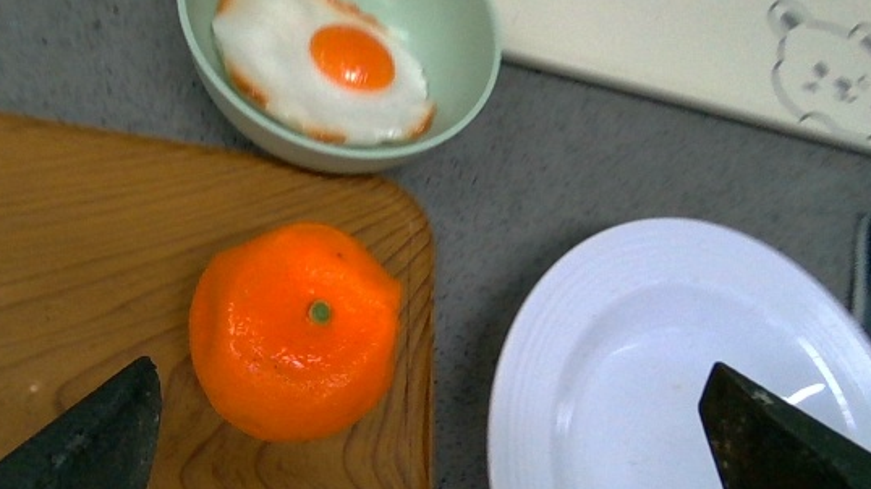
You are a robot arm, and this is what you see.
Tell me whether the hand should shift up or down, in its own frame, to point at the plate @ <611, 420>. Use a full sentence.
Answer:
For pointing at the plate @ <611, 420>, the required vertical shift in the gripper frame is down.
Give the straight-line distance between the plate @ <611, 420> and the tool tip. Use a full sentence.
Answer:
The distance from the fingertips to the plate @ <611, 420> is 0.219 m.
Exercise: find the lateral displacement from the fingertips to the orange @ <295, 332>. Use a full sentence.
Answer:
The off-center distance of the orange @ <295, 332> from the gripper centerline is 0.031 m left.
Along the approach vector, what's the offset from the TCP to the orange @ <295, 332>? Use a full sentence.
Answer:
The orange @ <295, 332> lies ahead of the gripper tips, along the gripper axis, by 0.081 m.
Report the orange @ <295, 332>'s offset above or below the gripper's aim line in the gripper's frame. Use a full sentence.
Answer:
For the arm to point straight at the orange @ <295, 332>, its up/down shift in the tool frame is 0.049 m down.
